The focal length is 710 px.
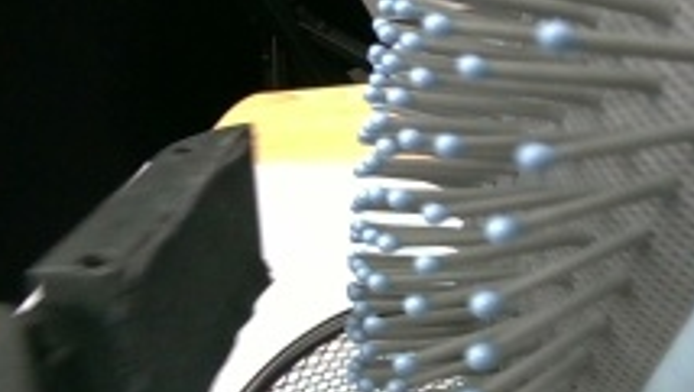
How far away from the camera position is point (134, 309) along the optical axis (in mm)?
74

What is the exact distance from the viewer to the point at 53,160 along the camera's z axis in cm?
136.9

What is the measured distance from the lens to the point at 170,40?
1455 mm

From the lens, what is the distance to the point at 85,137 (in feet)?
4.583

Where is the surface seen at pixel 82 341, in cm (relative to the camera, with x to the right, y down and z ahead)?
(-2.5, 1.4, 7.5)

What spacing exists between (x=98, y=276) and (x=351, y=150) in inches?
14.69

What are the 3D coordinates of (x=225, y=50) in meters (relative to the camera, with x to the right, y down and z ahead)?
(-0.252, -0.312, 1.531)

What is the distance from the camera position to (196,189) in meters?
0.088

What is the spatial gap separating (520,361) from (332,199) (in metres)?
0.328

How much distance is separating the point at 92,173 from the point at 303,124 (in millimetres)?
1016

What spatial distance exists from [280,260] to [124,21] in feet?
3.751

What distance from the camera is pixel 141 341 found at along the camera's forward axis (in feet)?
0.248

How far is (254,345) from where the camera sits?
1.137 ft

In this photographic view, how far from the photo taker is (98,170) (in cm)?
142.7

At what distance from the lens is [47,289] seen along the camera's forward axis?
0.074 metres

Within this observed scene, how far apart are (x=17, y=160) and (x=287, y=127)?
38.11 inches

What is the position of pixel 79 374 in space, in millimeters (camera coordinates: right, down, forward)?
(-26, 17, 77)
